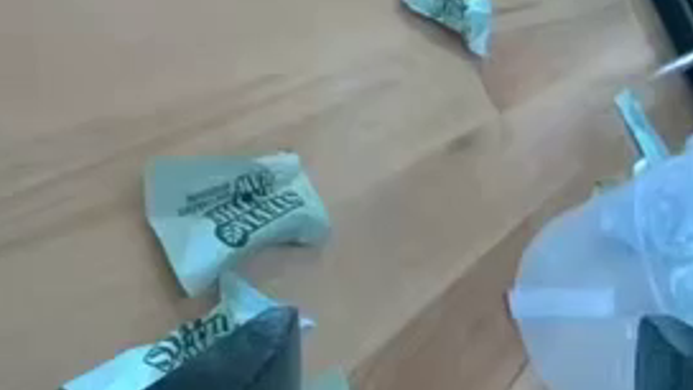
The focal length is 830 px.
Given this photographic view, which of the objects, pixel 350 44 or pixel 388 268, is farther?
pixel 350 44

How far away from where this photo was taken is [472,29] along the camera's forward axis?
0.37 m

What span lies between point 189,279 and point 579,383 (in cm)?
16.9

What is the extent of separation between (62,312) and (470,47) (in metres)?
0.24

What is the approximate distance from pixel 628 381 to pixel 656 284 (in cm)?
4.7

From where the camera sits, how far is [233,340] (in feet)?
0.31

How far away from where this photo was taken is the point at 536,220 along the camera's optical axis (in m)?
0.36

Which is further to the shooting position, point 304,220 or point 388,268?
point 388,268

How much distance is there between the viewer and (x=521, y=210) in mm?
348

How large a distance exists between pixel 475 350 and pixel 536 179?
0.11m

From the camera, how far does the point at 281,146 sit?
0.821ft

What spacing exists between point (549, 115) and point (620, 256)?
143 millimetres

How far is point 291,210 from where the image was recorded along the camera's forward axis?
0.24m

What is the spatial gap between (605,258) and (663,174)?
0.04 meters

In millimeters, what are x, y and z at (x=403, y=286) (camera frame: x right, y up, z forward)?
(19, -30, 267)

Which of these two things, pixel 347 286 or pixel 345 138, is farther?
pixel 345 138

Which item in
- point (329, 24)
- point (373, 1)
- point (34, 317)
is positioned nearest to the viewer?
point (34, 317)

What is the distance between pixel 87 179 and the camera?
195 mm

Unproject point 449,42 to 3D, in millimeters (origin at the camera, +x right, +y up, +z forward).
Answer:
(45, 66, 359)

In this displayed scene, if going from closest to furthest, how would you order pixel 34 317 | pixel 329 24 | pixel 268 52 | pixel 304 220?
pixel 34 317, pixel 304 220, pixel 268 52, pixel 329 24

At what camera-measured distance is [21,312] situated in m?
0.17

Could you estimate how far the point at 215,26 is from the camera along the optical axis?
0.814ft

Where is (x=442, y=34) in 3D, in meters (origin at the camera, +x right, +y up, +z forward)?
(0.042, 0.069, 0.357)
